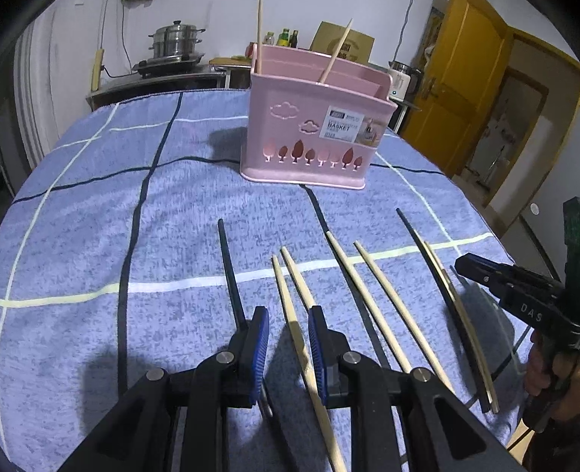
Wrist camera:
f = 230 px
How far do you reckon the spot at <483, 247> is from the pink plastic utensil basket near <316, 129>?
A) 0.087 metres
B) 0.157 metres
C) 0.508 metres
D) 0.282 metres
D
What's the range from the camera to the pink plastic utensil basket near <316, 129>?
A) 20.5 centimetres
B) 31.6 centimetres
A
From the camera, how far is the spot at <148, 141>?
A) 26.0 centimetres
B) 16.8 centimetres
A
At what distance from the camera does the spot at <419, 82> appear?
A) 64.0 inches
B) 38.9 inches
B
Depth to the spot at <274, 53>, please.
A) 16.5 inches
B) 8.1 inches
B
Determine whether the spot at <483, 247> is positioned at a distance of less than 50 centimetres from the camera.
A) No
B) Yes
B
